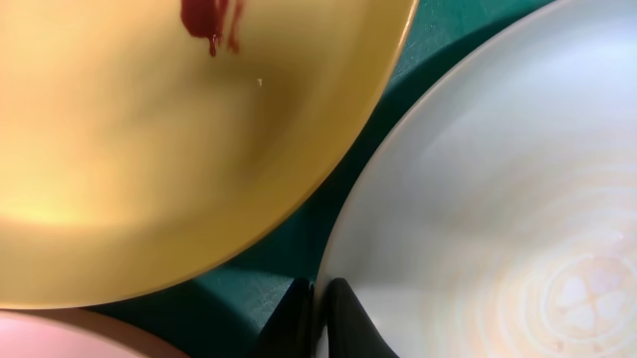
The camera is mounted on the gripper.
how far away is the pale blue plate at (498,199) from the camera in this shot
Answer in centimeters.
~9.8 cm.
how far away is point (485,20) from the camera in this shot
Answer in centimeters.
~9.2 cm.
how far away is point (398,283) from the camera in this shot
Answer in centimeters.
~10.3 cm.
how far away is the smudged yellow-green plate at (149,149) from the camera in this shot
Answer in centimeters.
~9.1 cm.
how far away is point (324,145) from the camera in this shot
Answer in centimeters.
~7.9 cm.
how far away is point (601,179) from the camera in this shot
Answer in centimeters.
~9.9 cm.
